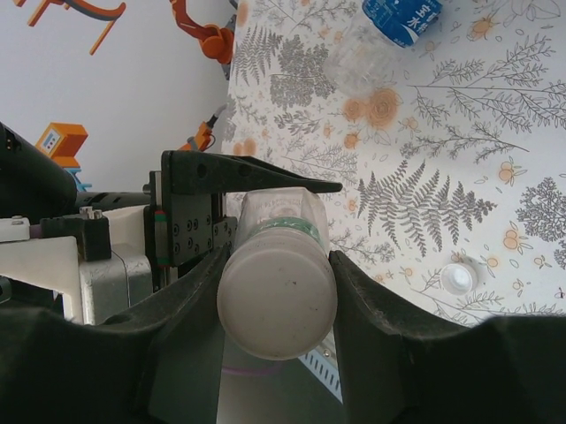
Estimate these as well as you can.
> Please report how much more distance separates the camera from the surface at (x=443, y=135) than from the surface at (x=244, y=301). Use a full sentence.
The range offset of the surface at (x=443, y=135) beyond the surface at (x=244, y=301) is 9.2 in.
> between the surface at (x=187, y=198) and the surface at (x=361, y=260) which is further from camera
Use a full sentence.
Seen from the camera, of the surface at (x=187, y=198) and the surface at (x=361, y=260) the further one is the surface at (x=361, y=260).
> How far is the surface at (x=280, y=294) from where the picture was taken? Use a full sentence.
Along the camera's viewing axis, the surface at (x=280, y=294) is 4.3 in out.
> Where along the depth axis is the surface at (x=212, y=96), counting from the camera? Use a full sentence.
Measured from the camera, the surface at (x=212, y=96) is 28.7 in away.
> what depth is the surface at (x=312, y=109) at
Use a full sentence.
From where the picture was taken, the surface at (x=312, y=109) is about 19.2 in away.
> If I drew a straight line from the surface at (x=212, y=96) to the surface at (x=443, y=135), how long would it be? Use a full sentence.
In the real scene, the surface at (x=212, y=96) and the surface at (x=443, y=135) are separated by 20.5 in, point to point.
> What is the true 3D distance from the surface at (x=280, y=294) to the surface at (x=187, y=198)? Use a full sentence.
The straight-line distance between the surface at (x=280, y=294) and the surface at (x=187, y=198) is 4.0 in.
